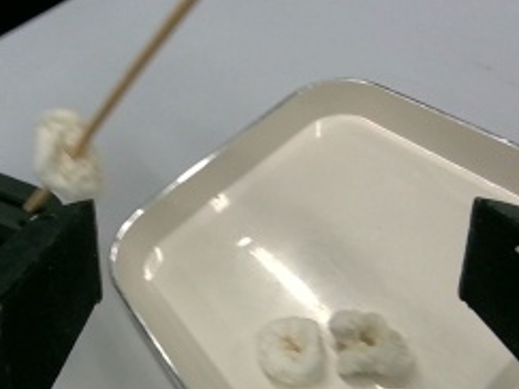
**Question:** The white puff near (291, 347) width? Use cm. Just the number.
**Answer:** 2.3

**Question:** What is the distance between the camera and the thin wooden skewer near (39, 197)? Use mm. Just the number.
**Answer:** 160

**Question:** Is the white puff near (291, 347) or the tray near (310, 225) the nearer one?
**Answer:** white puff

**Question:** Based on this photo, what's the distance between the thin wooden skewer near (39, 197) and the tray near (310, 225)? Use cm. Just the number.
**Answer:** 10.8

